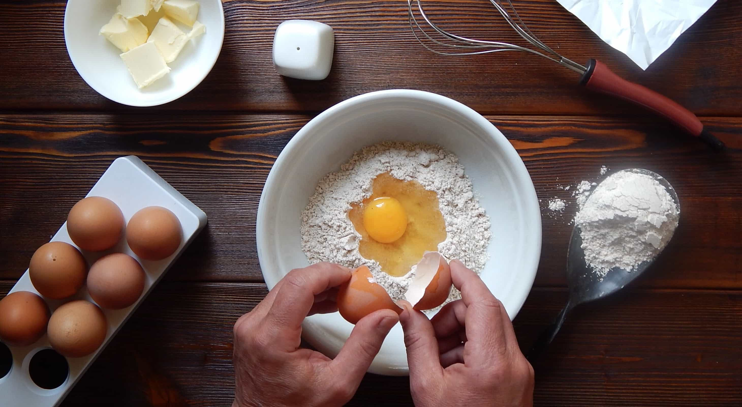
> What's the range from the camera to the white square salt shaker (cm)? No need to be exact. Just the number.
44
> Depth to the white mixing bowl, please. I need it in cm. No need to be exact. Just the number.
44
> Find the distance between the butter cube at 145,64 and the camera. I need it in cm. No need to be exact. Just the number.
45
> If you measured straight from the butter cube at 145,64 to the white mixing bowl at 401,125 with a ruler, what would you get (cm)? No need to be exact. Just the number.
21
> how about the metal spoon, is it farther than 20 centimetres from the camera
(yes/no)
Yes
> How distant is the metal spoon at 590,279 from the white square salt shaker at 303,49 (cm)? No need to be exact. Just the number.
29
